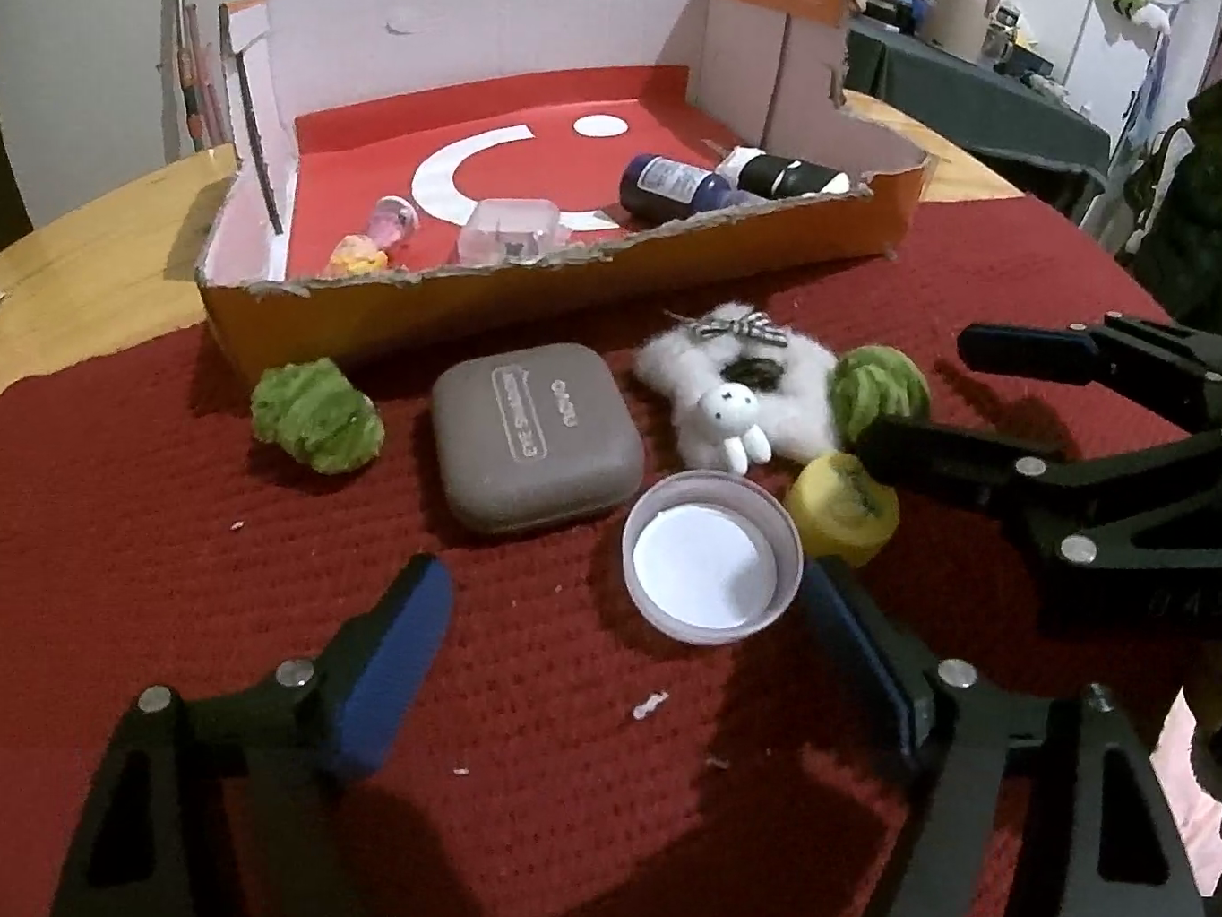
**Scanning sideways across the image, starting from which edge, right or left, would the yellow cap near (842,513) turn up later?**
Left.

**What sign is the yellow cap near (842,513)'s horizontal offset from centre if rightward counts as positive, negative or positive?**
Positive.

